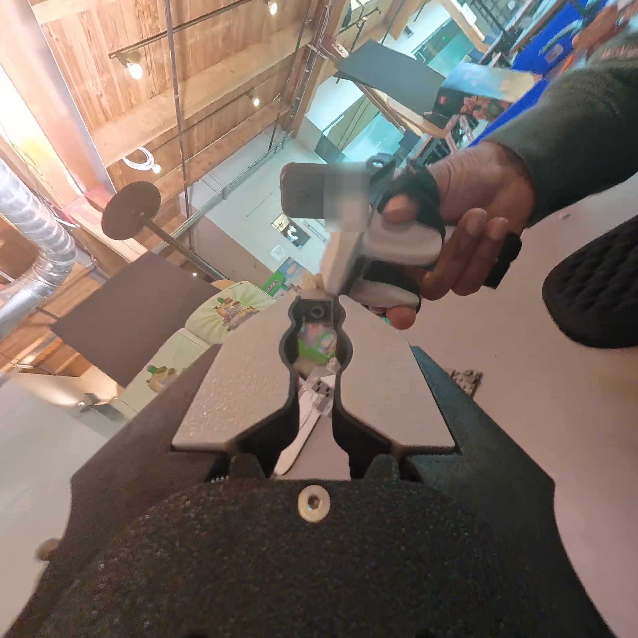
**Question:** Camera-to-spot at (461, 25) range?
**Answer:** about 14.2 ft

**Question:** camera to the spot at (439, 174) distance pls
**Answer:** about 0.6 ft

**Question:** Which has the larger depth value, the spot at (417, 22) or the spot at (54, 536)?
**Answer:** the spot at (417, 22)

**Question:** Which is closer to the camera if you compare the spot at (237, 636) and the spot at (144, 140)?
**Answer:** the spot at (237, 636)

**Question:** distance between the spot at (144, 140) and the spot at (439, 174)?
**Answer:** about 12.8 ft

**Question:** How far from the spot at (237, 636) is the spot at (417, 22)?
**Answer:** about 24.9 ft

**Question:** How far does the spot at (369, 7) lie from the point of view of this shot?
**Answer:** about 15.1 ft

